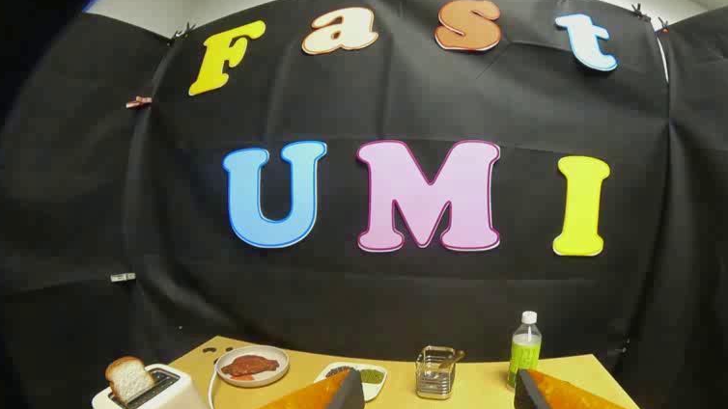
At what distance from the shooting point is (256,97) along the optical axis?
0.931 metres

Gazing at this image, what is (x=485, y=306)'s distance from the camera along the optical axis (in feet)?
2.456

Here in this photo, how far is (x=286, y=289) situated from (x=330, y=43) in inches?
33.79

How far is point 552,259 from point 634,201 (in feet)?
1.132

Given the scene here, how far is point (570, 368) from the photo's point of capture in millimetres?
543

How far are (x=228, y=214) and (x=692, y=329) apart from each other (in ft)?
4.815

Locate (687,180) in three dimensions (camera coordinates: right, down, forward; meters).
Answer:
(0.946, -0.137, 0.578)

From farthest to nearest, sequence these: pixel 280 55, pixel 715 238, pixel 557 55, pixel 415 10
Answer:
pixel 280 55 > pixel 415 10 > pixel 557 55 > pixel 715 238

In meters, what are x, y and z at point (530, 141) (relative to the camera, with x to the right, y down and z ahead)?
(0.426, -0.207, 0.743)

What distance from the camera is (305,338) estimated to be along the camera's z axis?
34.13 inches

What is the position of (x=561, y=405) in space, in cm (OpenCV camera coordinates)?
(6.9, 8.6, 7.7)

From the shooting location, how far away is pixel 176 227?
100.1 cm

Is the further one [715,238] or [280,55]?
[280,55]

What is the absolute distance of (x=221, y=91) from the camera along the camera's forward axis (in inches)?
38.33

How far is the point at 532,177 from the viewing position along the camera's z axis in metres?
0.736

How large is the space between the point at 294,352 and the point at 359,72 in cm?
94.9

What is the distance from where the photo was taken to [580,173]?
27.93 inches

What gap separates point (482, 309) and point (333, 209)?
1.644ft

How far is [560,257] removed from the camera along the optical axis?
2.337 feet

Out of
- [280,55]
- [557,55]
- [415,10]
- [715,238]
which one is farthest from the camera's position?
[280,55]

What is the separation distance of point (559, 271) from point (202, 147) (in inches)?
47.16

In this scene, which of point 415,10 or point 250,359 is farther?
point 415,10
